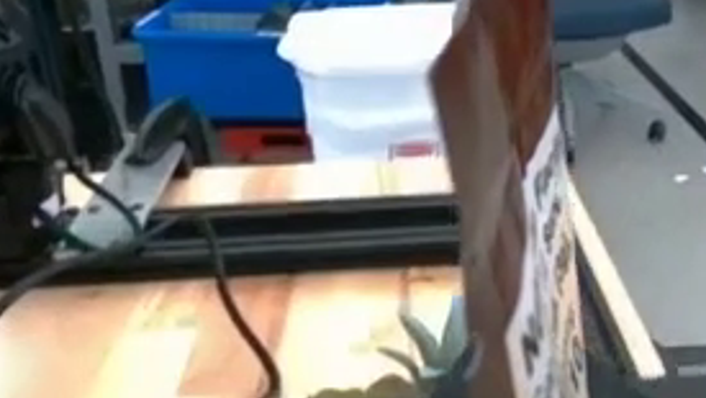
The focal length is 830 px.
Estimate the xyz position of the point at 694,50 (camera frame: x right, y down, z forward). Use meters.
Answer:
(1.479, -0.646, 3.480)

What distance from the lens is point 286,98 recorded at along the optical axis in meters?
1.941

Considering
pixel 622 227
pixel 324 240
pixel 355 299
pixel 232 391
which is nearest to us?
pixel 232 391

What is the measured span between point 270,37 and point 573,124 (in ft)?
4.353

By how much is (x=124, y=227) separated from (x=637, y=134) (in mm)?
2410

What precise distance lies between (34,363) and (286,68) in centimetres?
145.8

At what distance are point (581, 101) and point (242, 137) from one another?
1.448m

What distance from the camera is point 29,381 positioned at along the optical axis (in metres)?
0.487

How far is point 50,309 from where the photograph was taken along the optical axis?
0.556m

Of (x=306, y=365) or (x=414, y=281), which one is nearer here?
(x=306, y=365)

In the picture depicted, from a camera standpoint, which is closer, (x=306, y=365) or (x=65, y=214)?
(x=306, y=365)

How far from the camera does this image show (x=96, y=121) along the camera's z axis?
101.97 inches

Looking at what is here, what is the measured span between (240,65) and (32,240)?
1.397 m

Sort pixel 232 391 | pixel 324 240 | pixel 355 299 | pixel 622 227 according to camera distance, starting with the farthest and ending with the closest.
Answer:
pixel 622 227 → pixel 324 240 → pixel 355 299 → pixel 232 391

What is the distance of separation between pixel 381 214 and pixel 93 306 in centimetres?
20.3

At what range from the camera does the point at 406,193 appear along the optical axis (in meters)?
0.667

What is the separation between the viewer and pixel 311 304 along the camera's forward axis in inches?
21.17

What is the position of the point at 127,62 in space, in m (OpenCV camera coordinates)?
(-0.632, -0.384, 2.483)

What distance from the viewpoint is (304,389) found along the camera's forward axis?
46.0 cm

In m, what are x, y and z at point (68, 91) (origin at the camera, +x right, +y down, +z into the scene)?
(-0.799, -0.302, 2.494)

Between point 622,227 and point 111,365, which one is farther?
point 622,227

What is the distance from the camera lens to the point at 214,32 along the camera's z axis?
1957mm

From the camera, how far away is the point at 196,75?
197.7cm
